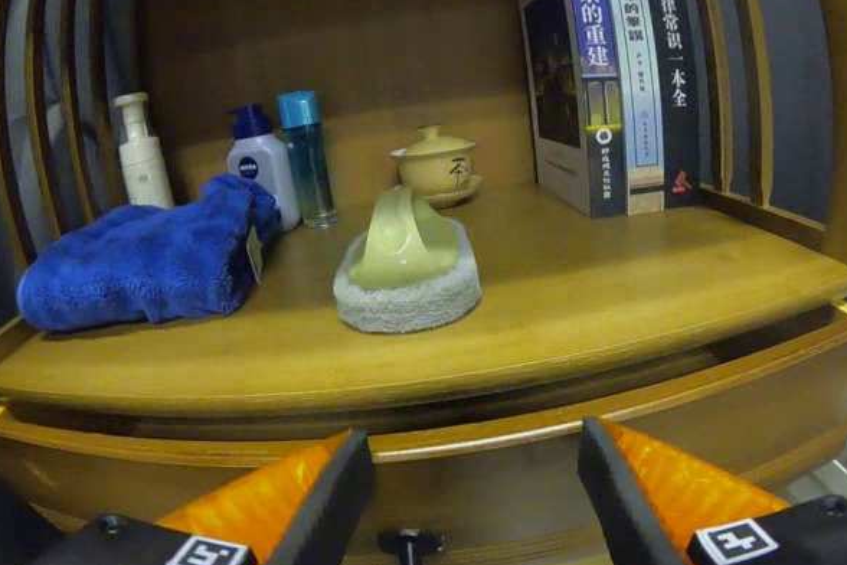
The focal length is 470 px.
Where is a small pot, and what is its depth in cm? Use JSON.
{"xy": [435, 169], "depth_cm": 43.2}
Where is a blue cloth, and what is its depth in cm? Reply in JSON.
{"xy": [147, 267], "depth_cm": 22.9}
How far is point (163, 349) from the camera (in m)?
0.220
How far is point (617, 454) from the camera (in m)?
0.114
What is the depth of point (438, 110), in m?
0.500
